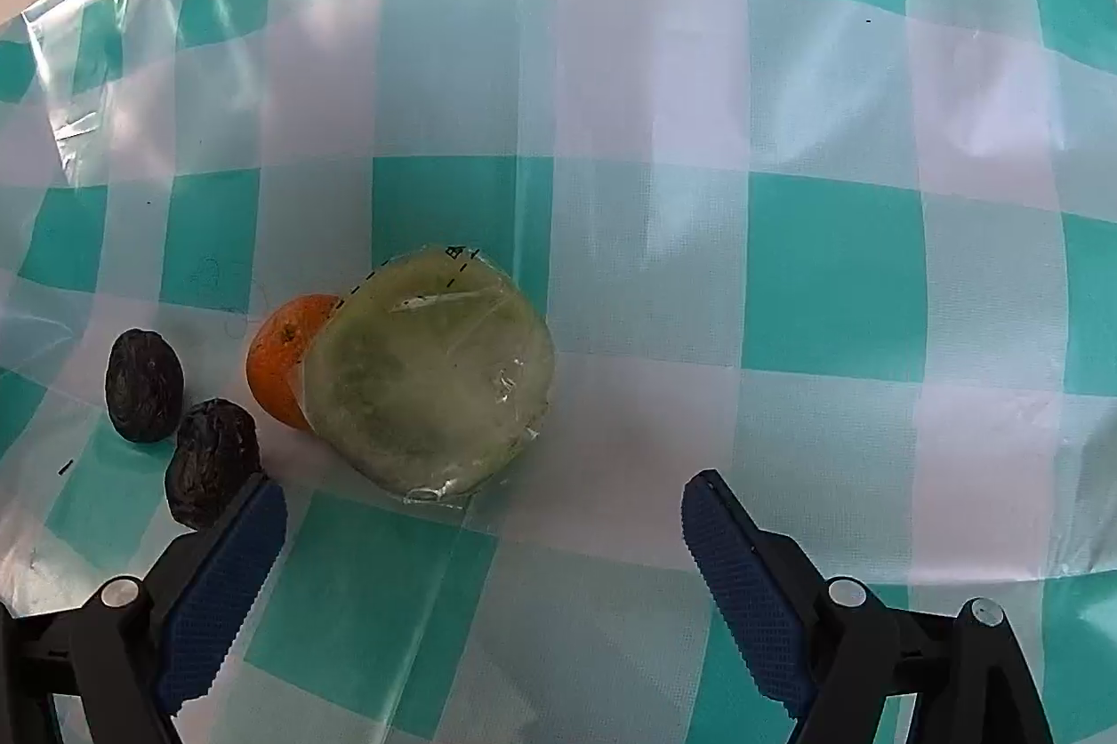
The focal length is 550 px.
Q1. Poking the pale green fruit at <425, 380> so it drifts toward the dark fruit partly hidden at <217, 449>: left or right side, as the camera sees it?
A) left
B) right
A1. B

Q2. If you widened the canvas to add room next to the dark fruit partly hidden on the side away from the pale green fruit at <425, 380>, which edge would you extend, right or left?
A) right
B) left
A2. B

